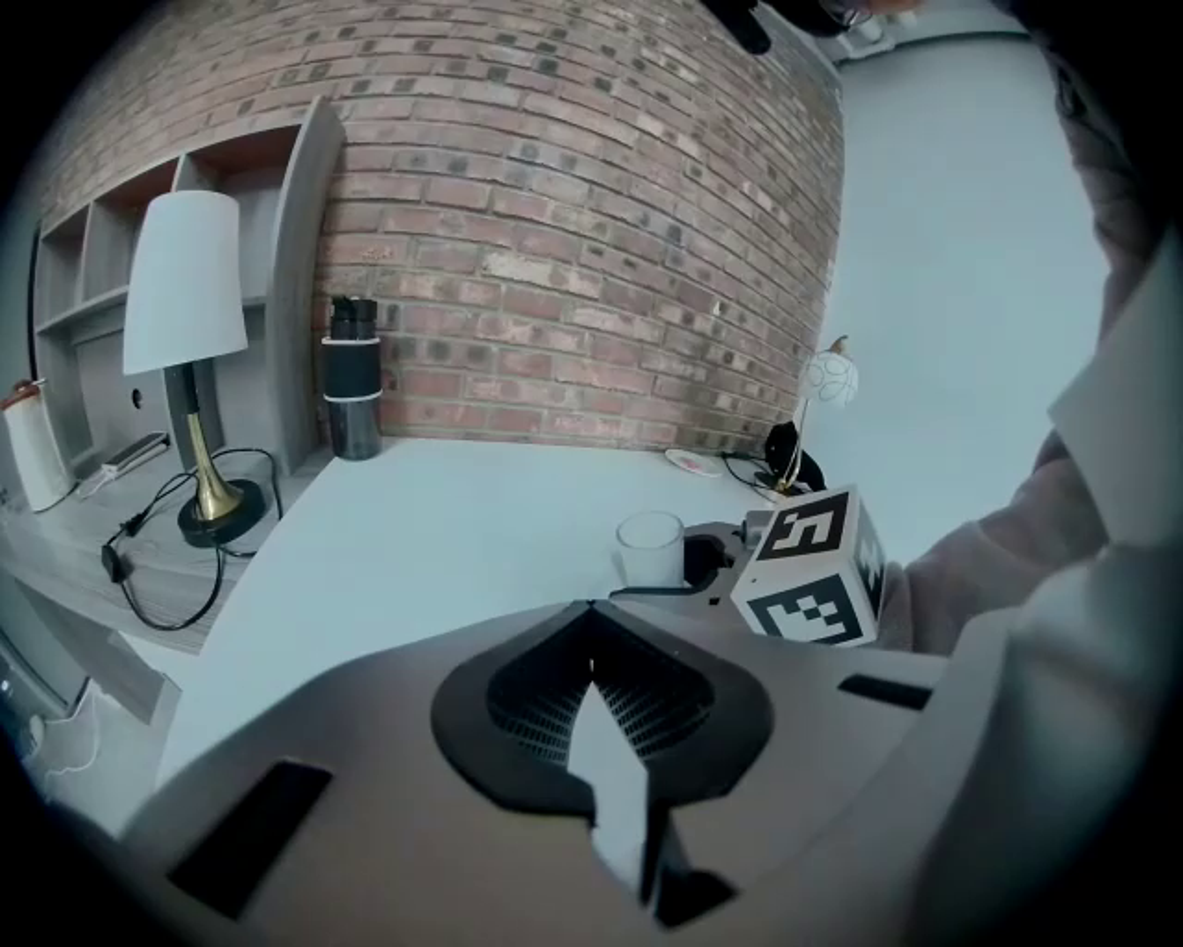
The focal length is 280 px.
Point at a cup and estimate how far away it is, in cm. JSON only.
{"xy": [653, 550], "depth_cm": 21.0}
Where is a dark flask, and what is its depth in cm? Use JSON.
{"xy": [350, 381], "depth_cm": 32.0}
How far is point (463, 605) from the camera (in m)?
0.225
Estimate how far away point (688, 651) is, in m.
0.061
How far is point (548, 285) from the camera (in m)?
0.466
